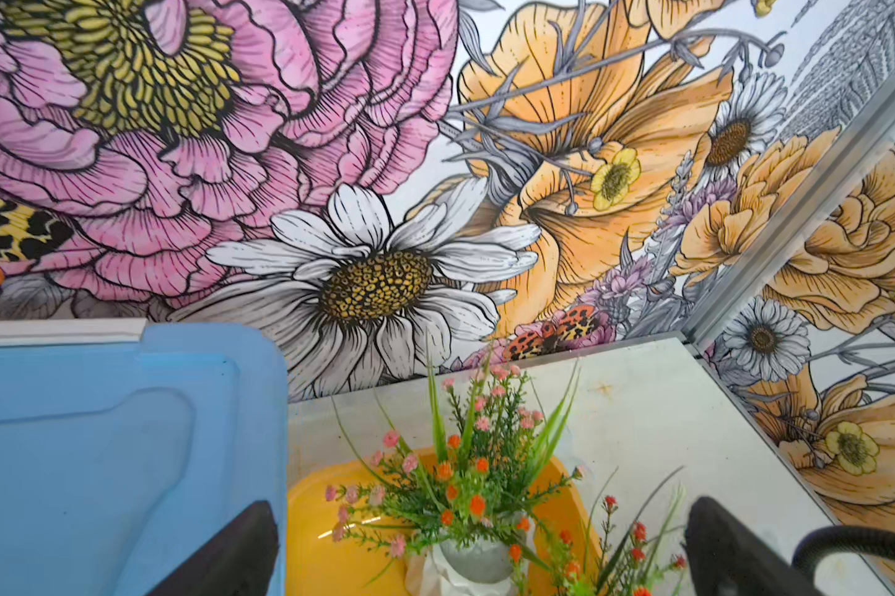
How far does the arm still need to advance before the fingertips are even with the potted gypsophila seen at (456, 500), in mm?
113
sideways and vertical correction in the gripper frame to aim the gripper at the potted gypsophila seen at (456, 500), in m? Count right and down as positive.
-0.019, 0.138
